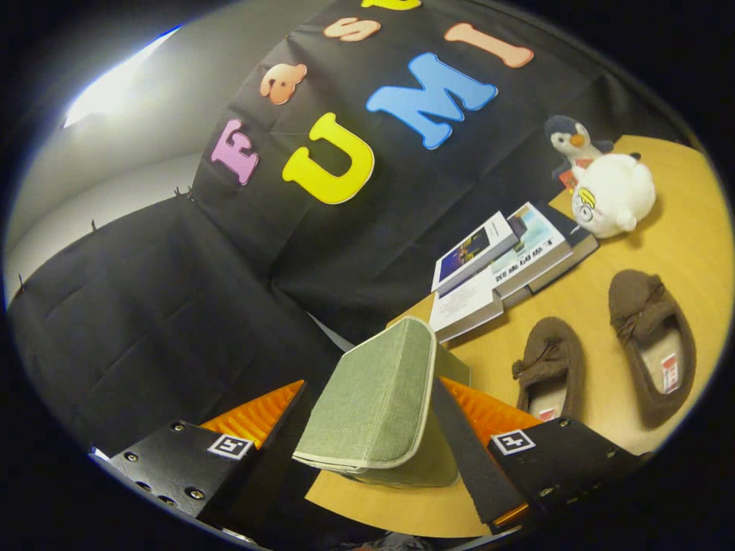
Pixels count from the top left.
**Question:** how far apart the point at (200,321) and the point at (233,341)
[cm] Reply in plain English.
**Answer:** ~16.6 cm

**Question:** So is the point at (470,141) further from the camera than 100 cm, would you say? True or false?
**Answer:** False.

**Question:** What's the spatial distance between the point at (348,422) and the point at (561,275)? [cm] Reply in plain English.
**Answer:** Estimated: 42.5 cm.

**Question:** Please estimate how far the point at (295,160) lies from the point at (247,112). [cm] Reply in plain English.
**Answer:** That's roughly 42.0 cm.

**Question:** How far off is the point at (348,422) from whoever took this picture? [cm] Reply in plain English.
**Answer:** That's 24.4 cm.

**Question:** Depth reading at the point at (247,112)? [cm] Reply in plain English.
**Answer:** About 77.7 cm.

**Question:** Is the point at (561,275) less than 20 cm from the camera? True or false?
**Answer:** False.

